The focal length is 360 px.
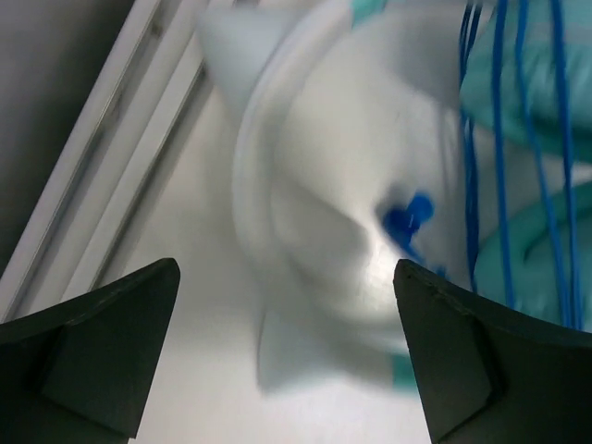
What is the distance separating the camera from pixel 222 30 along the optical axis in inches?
5.96

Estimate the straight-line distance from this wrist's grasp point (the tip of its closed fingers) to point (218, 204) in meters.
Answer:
0.04

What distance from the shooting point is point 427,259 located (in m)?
0.17

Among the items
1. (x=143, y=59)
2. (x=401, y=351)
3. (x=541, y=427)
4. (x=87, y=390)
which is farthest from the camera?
(x=401, y=351)

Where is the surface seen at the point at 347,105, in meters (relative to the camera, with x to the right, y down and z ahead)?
(0.021, -0.053, 0.159)

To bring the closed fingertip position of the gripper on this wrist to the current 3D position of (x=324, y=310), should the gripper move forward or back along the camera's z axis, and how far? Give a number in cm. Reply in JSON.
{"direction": "forward", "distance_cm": 2.3}

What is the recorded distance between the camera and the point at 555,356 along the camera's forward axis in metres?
0.06

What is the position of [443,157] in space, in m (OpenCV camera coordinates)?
(0.067, -0.032, 0.168)

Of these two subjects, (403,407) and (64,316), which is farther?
(403,407)

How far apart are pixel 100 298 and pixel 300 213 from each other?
8.8cm

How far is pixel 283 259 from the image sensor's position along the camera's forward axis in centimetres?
16.7

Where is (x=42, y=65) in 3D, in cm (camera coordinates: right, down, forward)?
(-12.1, -7.7, 16.9)

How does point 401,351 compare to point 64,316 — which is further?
point 401,351

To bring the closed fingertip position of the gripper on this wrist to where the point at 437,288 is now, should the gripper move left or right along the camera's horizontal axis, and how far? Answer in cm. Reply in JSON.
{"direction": "right", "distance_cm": 4.7}

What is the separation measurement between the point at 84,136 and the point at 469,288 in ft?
0.64

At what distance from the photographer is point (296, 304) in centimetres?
17.1

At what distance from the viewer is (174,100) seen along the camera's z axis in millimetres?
155

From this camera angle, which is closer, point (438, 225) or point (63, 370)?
point (63, 370)

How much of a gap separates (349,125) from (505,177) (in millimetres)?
81

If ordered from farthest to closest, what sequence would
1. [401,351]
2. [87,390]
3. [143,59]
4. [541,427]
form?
[401,351] → [143,59] → [87,390] → [541,427]

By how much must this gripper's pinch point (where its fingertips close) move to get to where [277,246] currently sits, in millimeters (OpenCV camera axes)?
(-4, -7, 16)

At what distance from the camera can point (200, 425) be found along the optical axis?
17.5cm

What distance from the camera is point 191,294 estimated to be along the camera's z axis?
6.48 inches

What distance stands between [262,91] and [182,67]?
0.04 metres

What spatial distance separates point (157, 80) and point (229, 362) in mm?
133

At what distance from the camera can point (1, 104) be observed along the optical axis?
0.17m

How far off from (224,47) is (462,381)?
149mm
